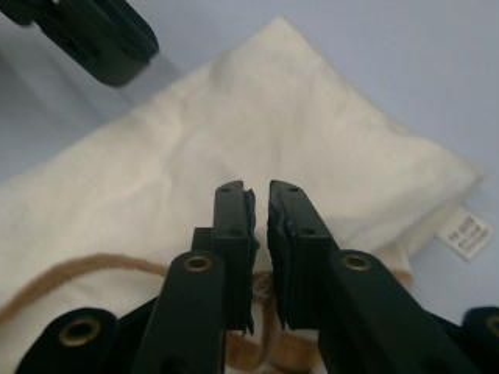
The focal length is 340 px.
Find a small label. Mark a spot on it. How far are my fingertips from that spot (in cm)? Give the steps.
Where the fingertips would meet: at (253, 206), depth ≈ 11.2 cm
Small label: at (463, 232), depth ≈ 14.3 cm
Forward = object depth - fingertip depth = 14.3 - 11.2 = 3.1 cm
Right of the fingertips ≈ 9.2 cm
Down from the fingertips ≈ 1.3 cm
Straight-line distance = √(forward² + right² + down²) = √(3.1² + 9.2² + 1.3²) = 9.8 cm
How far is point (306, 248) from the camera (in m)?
0.076
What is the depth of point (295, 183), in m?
0.143
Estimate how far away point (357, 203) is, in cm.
13.0
